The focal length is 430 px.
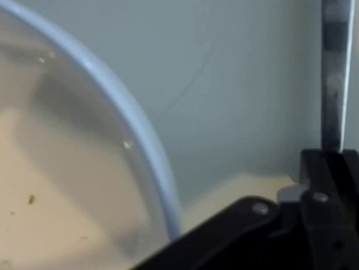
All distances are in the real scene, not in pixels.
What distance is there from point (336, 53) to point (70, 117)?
111 millimetres

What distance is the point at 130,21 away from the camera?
17.8 cm

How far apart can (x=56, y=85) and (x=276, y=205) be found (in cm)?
11.0

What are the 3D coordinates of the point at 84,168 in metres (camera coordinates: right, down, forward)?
(-0.040, 0.014, 0.192)

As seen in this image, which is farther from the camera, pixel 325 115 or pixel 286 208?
pixel 325 115

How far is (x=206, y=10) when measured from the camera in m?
0.17

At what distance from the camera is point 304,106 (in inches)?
6.61

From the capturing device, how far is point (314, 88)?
16.5cm

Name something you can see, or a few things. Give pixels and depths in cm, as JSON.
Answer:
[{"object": "round white bowl", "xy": [21, 154], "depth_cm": 19.8}, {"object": "slim silver metal utensil", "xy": [336, 37], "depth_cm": 14.9}]

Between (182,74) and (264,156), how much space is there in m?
0.05

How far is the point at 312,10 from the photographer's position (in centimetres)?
15.9

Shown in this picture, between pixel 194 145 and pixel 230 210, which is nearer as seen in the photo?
pixel 230 210

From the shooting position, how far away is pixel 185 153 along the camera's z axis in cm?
18.6

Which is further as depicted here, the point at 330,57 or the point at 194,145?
the point at 194,145

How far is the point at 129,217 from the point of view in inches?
7.57

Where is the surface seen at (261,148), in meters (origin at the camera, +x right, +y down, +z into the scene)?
(0.034, 0.006, 0.177)

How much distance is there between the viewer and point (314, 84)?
165 mm

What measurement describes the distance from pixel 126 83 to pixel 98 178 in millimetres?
42
